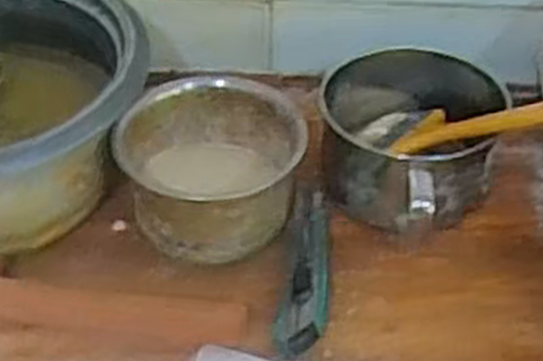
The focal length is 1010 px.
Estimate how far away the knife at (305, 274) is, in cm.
68.9
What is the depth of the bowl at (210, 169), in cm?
72.4
